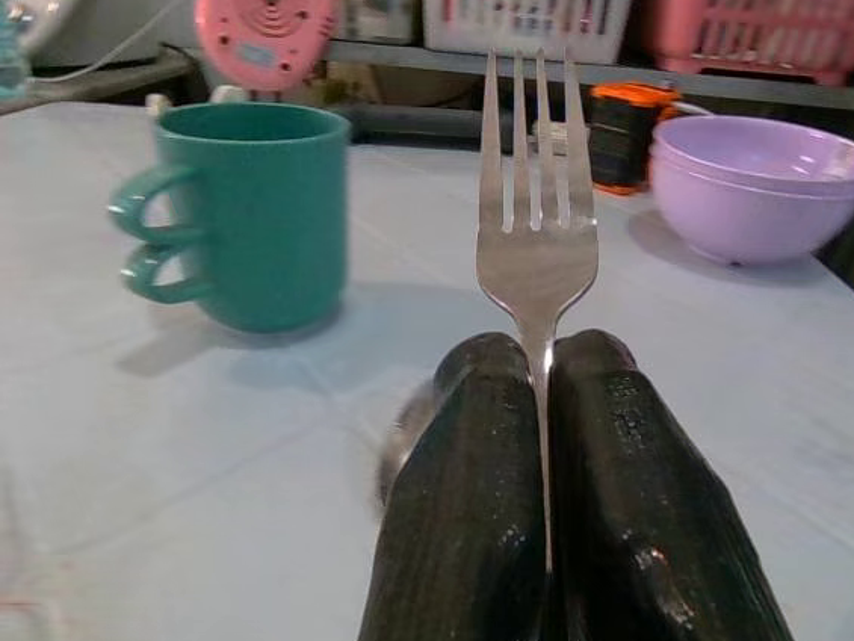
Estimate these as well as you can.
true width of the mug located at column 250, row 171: 0.089 m
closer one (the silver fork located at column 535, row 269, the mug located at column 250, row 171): the silver fork
